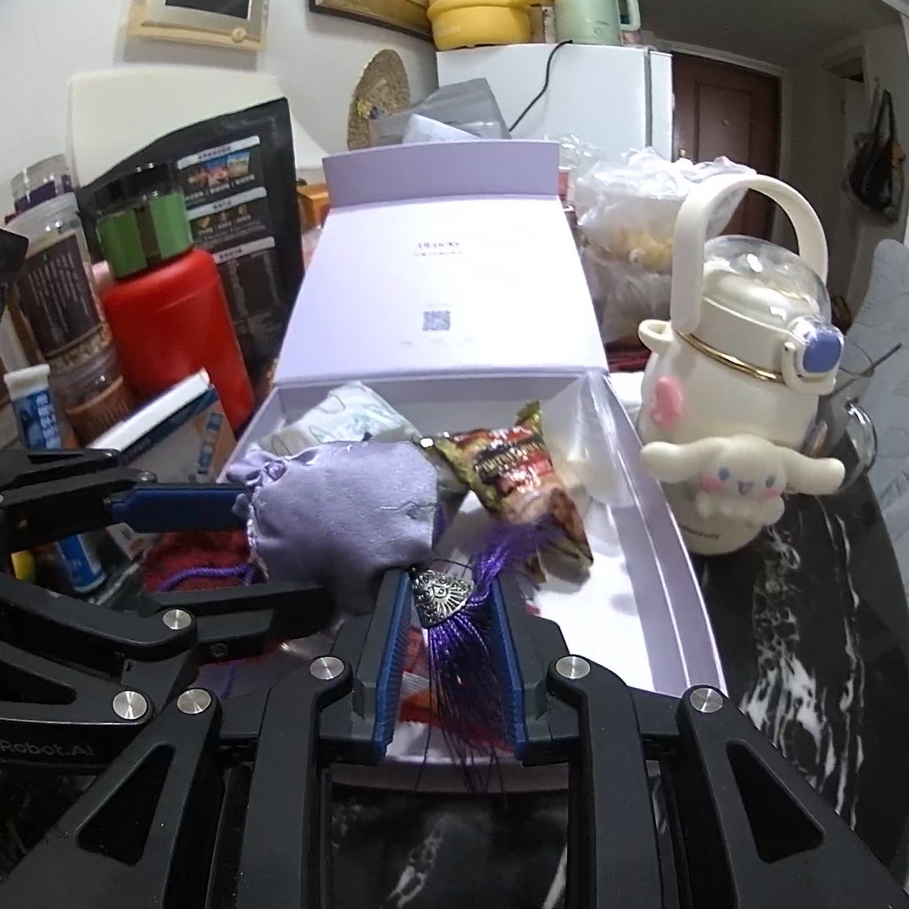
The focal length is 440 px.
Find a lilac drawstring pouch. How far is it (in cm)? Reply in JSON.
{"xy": [335, 514], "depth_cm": 11.8}
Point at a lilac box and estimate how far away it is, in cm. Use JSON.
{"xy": [443, 290], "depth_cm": 30.4}
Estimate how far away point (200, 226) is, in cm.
31.1
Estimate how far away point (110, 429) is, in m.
0.230
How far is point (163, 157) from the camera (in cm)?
26.9
